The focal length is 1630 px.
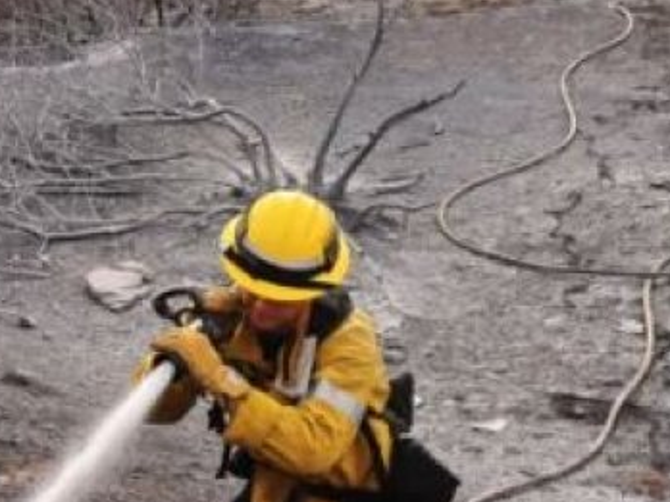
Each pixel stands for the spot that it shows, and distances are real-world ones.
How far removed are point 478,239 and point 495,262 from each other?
400 millimetres

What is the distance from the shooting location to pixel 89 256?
9585mm

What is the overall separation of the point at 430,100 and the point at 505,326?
3086 mm

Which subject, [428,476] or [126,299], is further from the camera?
[126,299]

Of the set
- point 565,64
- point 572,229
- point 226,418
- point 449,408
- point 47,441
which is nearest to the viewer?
point 226,418

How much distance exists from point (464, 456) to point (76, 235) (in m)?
3.35

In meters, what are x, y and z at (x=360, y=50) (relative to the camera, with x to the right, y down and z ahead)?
(0.22, -1.71, 13.83)

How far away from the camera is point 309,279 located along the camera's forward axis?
12.4 ft

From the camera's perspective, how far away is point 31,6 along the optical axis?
14.5m

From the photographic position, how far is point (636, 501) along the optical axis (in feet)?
22.1

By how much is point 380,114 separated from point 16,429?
614 cm

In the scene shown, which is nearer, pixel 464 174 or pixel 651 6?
pixel 464 174

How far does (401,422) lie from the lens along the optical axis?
405 centimetres

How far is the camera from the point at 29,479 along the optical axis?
6024 mm

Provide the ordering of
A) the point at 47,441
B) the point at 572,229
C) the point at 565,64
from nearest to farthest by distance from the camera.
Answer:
the point at 47,441 → the point at 572,229 → the point at 565,64

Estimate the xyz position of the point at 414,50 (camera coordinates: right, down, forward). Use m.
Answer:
(0.70, -1.75, 14.14)

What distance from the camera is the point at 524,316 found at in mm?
9116

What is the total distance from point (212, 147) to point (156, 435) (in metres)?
4.60

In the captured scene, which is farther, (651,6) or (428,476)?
(651,6)

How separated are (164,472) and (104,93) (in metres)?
5.64

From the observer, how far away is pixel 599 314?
9077mm

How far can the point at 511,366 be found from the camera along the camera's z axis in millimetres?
8518

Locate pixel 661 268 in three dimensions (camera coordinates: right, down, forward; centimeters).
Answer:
(192, 10, 949)
